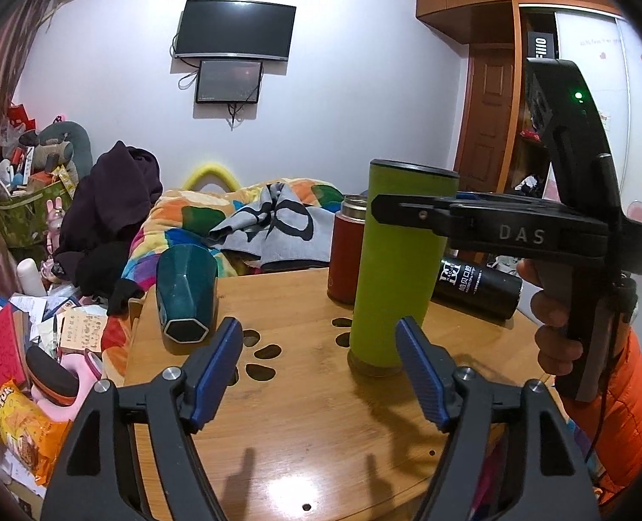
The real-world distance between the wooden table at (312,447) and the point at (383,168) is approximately 199 mm.
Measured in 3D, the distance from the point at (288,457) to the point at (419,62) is 2580 mm.
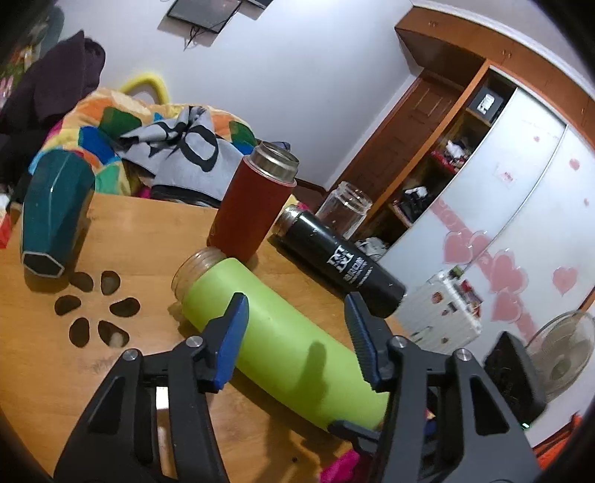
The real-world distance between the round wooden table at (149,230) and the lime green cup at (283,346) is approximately 190 mm.
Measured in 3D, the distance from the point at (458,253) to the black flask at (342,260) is 1289 mm.
